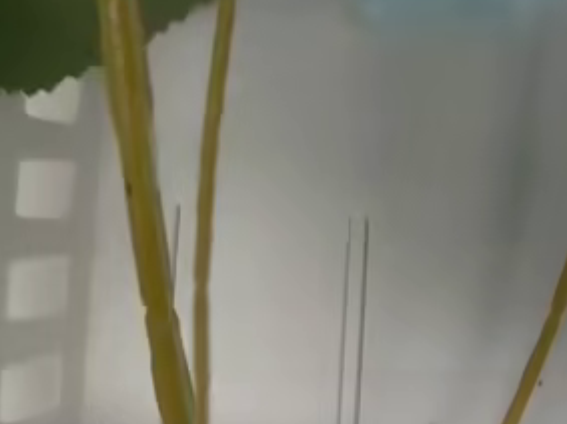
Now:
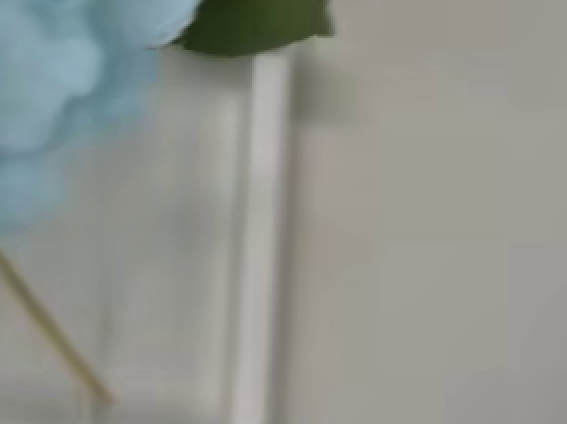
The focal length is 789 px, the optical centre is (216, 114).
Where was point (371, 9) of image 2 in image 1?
out of view
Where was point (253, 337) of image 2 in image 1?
out of view
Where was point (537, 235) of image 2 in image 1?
out of view
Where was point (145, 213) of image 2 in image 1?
out of view
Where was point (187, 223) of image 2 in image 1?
out of view
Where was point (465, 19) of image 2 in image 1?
out of view
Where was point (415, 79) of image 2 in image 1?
out of view
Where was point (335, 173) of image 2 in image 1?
out of view
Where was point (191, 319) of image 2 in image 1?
out of view
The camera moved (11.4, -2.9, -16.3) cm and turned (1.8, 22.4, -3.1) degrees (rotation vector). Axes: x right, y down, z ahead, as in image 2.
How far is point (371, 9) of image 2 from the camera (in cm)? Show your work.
Same point in image 1: out of view, so can't triangulate
Depth by eye ≈ 37.1 cm
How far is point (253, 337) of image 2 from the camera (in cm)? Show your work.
Same point in image 1: out of view, so can't triangulate
Depth by eye ≈ 30.9 cm
